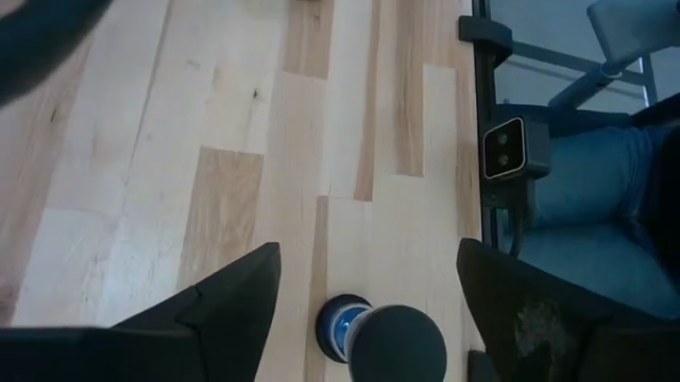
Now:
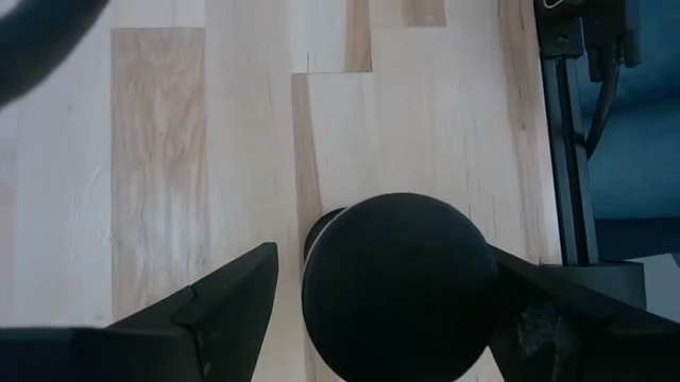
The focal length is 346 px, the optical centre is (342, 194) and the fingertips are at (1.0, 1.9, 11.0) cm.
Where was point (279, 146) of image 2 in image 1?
[303, 245]
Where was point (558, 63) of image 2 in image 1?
[491, 209]
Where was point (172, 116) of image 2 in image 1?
[232, 213]
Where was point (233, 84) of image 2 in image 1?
[277, 197]
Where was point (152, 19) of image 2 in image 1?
[229, 144]
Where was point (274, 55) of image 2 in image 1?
[308, 181]
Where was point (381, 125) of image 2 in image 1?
[374, 240]
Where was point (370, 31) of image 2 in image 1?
[373, 174]
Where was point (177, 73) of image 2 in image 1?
[241, 184]
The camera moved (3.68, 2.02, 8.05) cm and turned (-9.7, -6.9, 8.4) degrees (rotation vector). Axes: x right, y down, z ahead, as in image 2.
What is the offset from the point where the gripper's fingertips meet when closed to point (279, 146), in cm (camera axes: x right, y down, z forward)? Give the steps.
Match in image 1: (303, 245)
Lens distortion: small
Without the rotation = (303, 245) rotated by (9.7, 6.9, -8.4) degrees = (348, 188)
Disparity in x = 348 − 279 = 69 px
Pixels from centre = 348 − 342 = 6 px
Depth = (focal length × move right − pixels from centre × move ahead) ÷ disparity = (346 × 3.68 − 6 × 8.05) ÷ 69 = (1273.28 − 48.3) ÷ 69 = 1224.98 ÷ 69 = 17.8 cm
Right of the camera = (x − centre x) × depth ÷ focal length = (279 − 342) × 17.8 ÷ 346 = -3.2 cm
Down from the camera = (y − centre y) × depth ÷ focal length = (146 − 194) × 17.8 ÷ 346 = -2.5 cm
Offset = (right, down, depth) − fingertips = (-3.2, -2.5, 17.8) − (1.0, 1.9, 11.0) = (-4.2, -4.4, 6.8) cm
If I closed now, would that point be between the fingertips? no
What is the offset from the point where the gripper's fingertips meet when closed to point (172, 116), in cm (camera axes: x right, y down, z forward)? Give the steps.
Match in image 1: (232, 213)
Lens distortion: small
Without the rotation = (232, 213) rotated by (9.7, 6.9, -8.4) degrees = (276, 167)
Disparity in x = 276 − 172 = 104 px
Pixels from centre = 276 − 342 = -66 px
Depth = (focal length × move right − pixels from centre × move ahead) ÷ disparity = (346 × 3.68 − (-66) × 8.05) ÷ 104 = (1273.28 − (-531.3)) ÷ 104 = 1804.58 ÷ 104 = 17.4 cm
Right of the camera = (x − centre x) × depth ÷ focal length = (172 − 342) × 17.4 ÷ 346 = -8.5 cm
Down from the camera = (y − centre y) × depth ÷ focal length = (116 − 194) × 17.4 ÷ 346 = -3.9 cm
Offset = (right, down, depth) − fingertips = (-8.5, -3.9, 17.4) − (1.0, 1.9, 11.0) = (-9.5, -5.8, 6.4) cm
If I closed now, would that point be between the fingertips? no
